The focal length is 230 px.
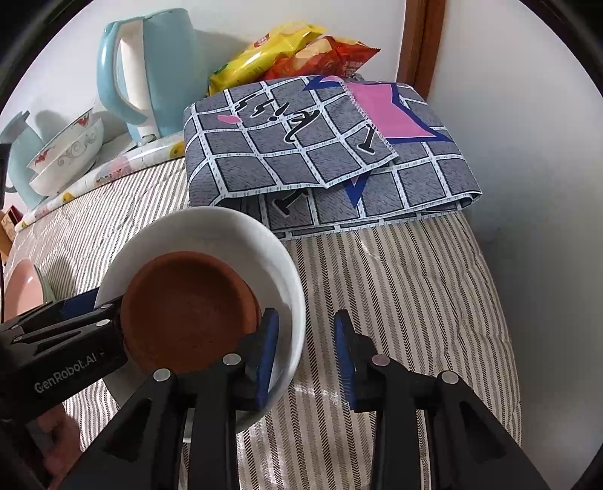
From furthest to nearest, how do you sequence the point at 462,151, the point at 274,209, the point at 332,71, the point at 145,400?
the point at 462,151, the point at 332,71, the point at 274,209, the point at 145,400

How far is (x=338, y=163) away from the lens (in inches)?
7.08

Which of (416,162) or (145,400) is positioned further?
(416,162)

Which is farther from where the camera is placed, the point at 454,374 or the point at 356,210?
the point at 356,210

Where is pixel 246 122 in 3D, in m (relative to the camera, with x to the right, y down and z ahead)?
(-0.056, -0.127, 0.187)

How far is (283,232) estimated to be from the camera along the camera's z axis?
178 millimetres

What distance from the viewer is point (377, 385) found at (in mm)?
69

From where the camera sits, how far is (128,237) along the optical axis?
0.611ft

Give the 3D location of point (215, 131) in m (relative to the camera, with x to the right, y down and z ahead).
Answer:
(-0.077, -0.106, 0.165)

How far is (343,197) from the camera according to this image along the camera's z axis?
0.19 meters

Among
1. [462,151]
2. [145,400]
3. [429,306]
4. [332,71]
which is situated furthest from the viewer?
[462,151]

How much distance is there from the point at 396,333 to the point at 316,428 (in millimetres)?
82

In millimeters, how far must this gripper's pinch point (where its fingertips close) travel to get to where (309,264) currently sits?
51

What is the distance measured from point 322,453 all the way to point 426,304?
0.13 meters

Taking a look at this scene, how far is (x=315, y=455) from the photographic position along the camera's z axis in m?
0.10

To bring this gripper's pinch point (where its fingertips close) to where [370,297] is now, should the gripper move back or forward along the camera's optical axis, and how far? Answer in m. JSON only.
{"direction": "forward", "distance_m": 0.028}

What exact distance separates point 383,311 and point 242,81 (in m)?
0.33

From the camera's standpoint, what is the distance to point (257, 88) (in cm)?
18.7

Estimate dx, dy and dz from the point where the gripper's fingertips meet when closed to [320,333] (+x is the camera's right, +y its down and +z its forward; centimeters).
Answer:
(0.8, 1.3, 1.6)

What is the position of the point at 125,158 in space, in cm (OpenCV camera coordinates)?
(-23.7, -13.0, 21.4)

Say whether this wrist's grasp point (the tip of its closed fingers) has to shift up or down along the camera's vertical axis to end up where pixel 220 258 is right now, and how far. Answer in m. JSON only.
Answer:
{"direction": "up", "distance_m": 0.036}

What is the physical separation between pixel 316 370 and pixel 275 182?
0.12 m

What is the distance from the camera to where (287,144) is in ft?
0.60

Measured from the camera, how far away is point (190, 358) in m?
0.10

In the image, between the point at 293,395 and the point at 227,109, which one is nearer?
the point at 293,395

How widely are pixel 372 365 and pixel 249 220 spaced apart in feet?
0.29
